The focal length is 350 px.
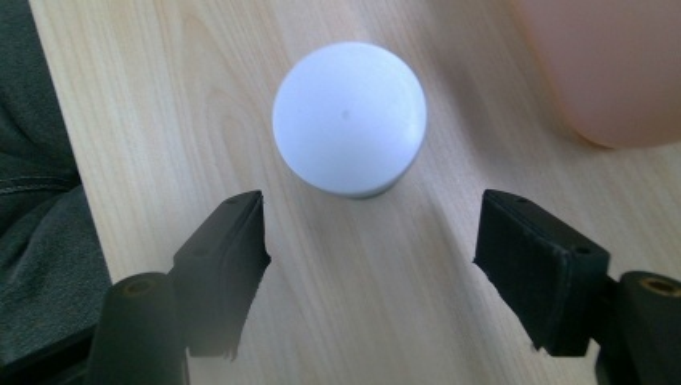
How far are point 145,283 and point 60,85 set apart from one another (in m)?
0.145

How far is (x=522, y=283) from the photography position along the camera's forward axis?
0.261 ft

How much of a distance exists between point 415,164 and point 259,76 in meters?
0.076

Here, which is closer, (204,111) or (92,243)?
(204,111)

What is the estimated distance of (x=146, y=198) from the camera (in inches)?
6.00

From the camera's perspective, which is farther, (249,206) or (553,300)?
(249,206)

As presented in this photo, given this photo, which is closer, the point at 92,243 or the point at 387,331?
the point at 387,331

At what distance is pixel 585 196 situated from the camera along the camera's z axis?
133 millimetres

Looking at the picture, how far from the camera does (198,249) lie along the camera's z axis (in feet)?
0.232

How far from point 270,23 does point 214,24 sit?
2.6 cm

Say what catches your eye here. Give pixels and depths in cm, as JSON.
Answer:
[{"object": "box", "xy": [611, 66], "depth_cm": 11.5}, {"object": "cap", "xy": [349, 117], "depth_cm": 8.9}]

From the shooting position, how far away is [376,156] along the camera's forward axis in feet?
0.288

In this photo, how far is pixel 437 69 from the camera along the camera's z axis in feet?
0.466

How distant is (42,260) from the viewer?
0.727 feet

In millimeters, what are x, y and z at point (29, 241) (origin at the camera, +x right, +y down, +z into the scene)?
(-207, 33, 231)

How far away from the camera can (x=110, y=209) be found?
153 millimetres

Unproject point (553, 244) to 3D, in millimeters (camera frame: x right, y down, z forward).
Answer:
(43, 11, 70)
